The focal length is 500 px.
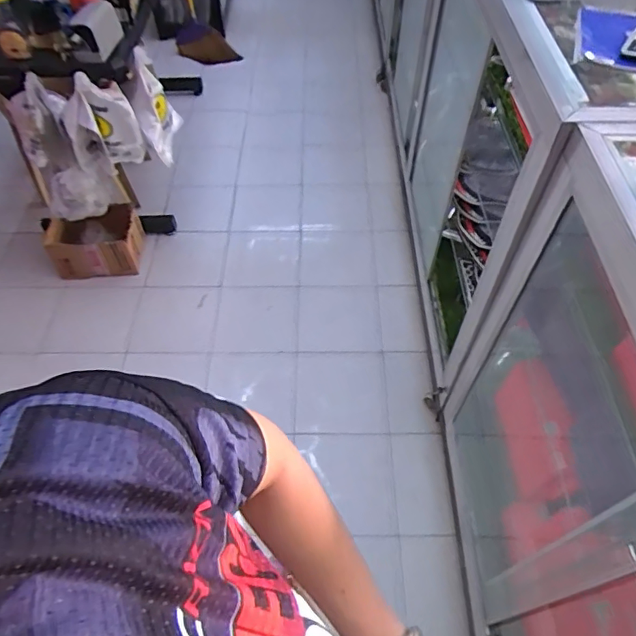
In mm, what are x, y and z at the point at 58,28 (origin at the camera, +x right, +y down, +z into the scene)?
(-811, -905, 1555)

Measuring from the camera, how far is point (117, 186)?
1829 millimetres

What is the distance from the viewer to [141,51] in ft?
5.35

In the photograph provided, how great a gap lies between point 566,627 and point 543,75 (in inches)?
41.41

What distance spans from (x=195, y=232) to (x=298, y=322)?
0.66 m

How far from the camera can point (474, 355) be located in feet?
4.17

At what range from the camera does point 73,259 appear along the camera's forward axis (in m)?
1.87

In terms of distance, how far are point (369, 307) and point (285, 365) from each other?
16.37 inches

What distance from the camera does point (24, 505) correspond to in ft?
0.61

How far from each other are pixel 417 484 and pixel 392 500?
9.1 centimetres

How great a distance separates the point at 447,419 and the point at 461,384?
195 millimetres

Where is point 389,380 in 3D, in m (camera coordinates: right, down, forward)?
(0.250, 0.220, 1.743)

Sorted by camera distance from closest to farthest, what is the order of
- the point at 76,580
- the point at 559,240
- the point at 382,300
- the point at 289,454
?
the point at 76,580 → the point at 289,454 → the point at 559,240 → the point at 382,300

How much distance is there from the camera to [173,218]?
2129mm

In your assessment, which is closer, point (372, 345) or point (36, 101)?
point (36, 101)

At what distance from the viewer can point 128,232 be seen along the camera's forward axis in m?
1.95

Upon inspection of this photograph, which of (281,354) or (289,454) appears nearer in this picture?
(289,454)

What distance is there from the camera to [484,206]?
5.039 ft

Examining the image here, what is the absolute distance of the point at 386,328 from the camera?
6.613ft

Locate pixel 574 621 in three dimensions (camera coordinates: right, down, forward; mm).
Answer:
(509, 602, 988)

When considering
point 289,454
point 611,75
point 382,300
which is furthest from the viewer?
point 382,300

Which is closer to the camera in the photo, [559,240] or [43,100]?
[559,240]
